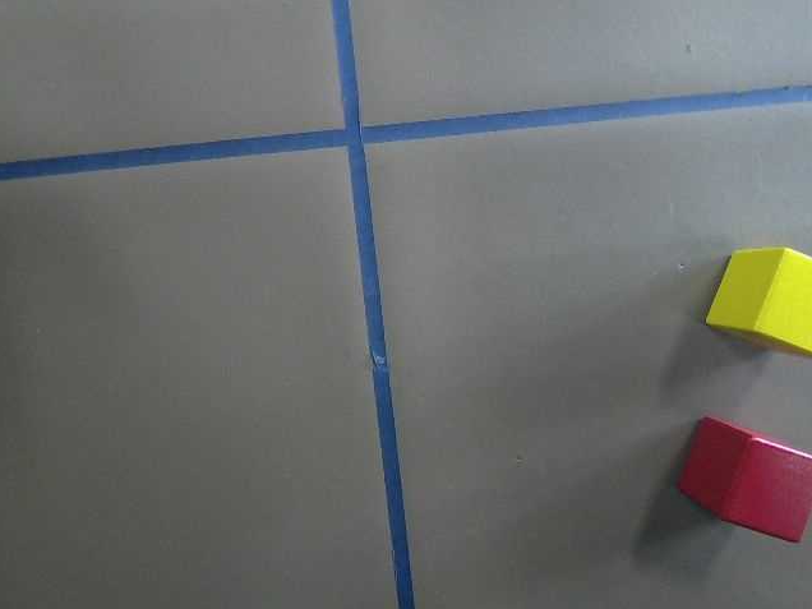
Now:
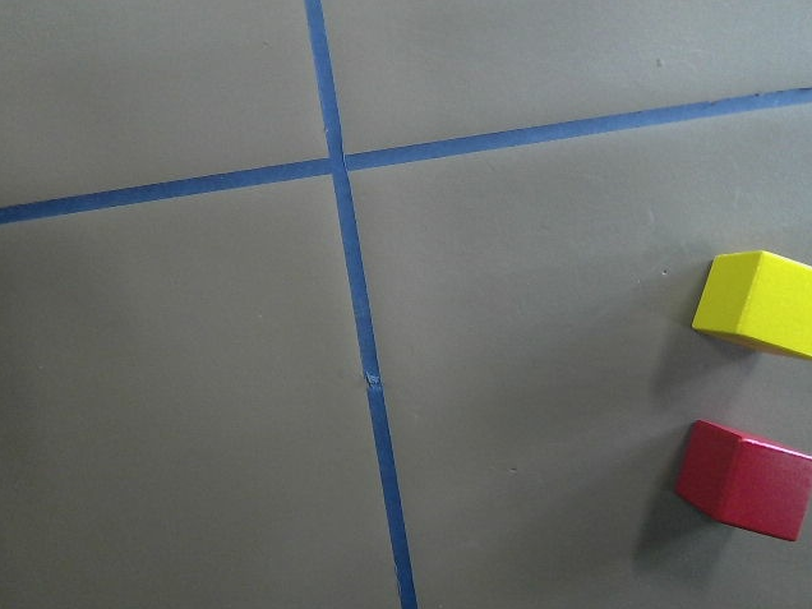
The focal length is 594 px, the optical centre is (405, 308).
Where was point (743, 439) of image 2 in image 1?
[753, 438]
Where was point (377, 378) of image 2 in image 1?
[383, 359]
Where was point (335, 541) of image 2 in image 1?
[332, 523]
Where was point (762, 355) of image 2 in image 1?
[774, 354]
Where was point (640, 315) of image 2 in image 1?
[654, 308]
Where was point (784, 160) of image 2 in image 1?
[809, 156]
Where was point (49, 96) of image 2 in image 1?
[55, 49]
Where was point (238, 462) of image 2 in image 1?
[237, 438]
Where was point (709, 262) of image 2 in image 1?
[727, 257]
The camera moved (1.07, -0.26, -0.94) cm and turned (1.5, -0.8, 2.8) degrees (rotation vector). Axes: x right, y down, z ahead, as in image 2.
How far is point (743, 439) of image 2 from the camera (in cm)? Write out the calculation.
Same point in image 1: (753, 438)
Lens distortion: small
Corrected for the turn = (753, 438) rotated by (-1.5, 0.8, -2.8) degrees = (773, 438)
Shift in x = 773 − 743 = 30 px
Pixels from centre = 773 − 405 = 368 px
Depth = (focal length × move right − pixels from centre × move ahead) / shift = (594 × 1.07 − 368 × (-0.94)) / 30 = (635.58 − (-345.92)) / 30 = 981.5 / 30 = 32.7 cm
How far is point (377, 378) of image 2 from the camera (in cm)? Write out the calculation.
Same point in image 1: (383, 359)
Lens distortion: small
Corrected for the turn = (383, 359) rotated by (-1.5, 0.8, -2.8) degrees = (394, 375)
Shift in x = 394 − 377 = 17 px
Pixels from centre = 394 − 405 = -11 px
Depth = (focal length × move right − pixels from centre × move ahead) / shift = (594 × 1.07 − (-11) × (-0.94)) / 17 = (635.58 − 10.34) / 17 = 625.24 / 17 = 36.8 cm
